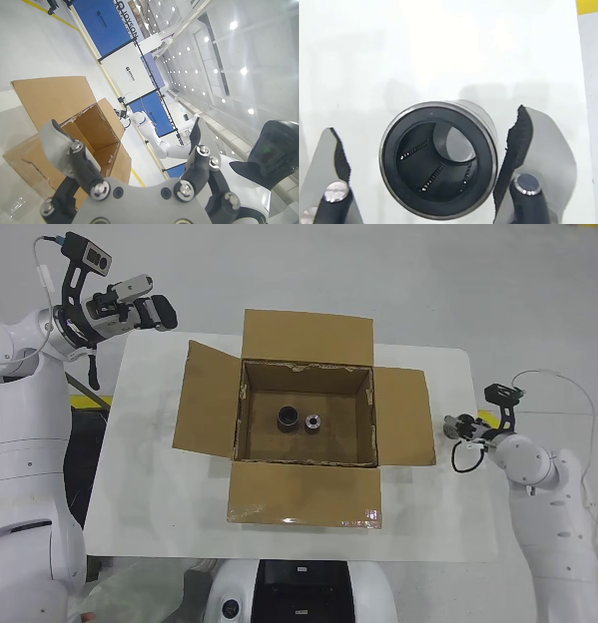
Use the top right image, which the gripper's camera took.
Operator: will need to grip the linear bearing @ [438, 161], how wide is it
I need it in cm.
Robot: 4.9 centimeters.
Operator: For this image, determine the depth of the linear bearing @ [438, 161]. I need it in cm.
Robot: 15.4 centimeters.
